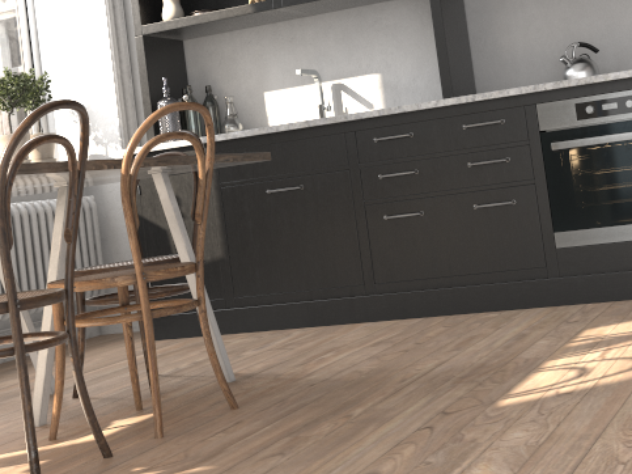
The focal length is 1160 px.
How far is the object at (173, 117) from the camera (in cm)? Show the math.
Edge pixels: (165, 76), (166, 134)
True size ≈ 29.4 cm
Size in the image = √((166 - 165)² + (134 - 76)²) = 58 px
Distance = focal length × true size / size in the image = 1160 × 29.4 / 58 = 588.0 cm
